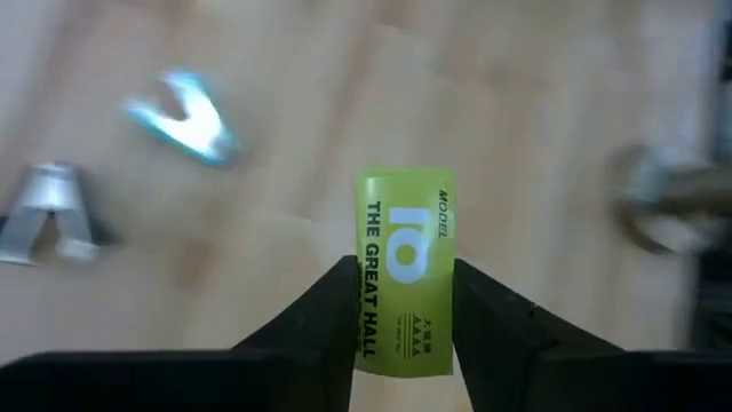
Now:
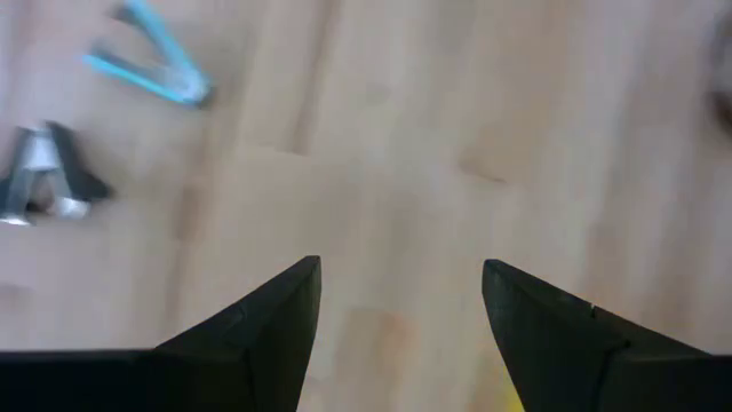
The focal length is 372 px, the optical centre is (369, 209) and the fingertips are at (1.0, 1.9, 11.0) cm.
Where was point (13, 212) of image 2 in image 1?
[10, 251]
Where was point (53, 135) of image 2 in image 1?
[70, 177]
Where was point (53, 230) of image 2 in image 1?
[52, 272]
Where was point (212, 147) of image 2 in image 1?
[228, 205]
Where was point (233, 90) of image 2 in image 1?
[257, 154]
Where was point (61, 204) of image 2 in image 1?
[67, 246]
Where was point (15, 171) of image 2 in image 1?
[14, 209]
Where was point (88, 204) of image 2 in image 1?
[97, 248]
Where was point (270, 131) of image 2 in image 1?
[287, 196]
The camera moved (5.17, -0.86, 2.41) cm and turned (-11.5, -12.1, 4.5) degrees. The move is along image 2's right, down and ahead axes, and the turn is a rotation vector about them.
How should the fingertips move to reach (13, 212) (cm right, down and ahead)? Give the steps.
In image 1: (10, 251)
Lens distortion: small
Corrected for the turn = (10, 251) rotated by (11.5, 12.1, -4.5) degrees = (140, 196)
Disparity in x = 140 - 13 = 127 px
Pixels from centre = 140 - 369 = -229 px
Depth = (focal length · move right - pixels from centre · move ahead) / disparity = (372 · 5.17 - (-229) · 2.41) / 127 = (1923.24 - (-551.89)) / 127 = 2475.13 / 127 = 19.5 cm
Right of the camera ≈ -19.0 cm
Down from the camera ≈ 0.1 cm
From the fingertips = (right, down, depth) - fingertips = (-19.0, 0.1, 19.5) - (1.0, 1.9, 11.0) = (-20.0, -1.8, 8.5) cm
If I closed now, would that point be between the fingertips? no
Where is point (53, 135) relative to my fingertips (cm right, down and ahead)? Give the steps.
In image 1: (70, 177)
Lens distortion: small
Corrected for the turn = (70, 177) rotated by (11.5, 12.1, -4.5) degrees = (172, 127)
Disparity in x = 172 - 53 = 119 px
Pixels from centre = 172 - 369 = -197 px
Depth = (focal length · move right - pixels from centre · move ahead) / disparity = (372 · 5.17 - (-197) · 2.41) / 119 = (1923.24 - (-474.77)) / 119 = 2398.01 / 119 = 20.2 cm
Right of the camera ≈ -17.4 cm
Down from the camera ≈ -4.1 cm
From the fingertips = (right, down, depth) - fingertips = (-17.4, -4.1, 20.2) - (1.0, 1.9, 11.0) = (-18.4, -6.0, 9.2) cm
If I closed now, would that point be between the fingertips? no
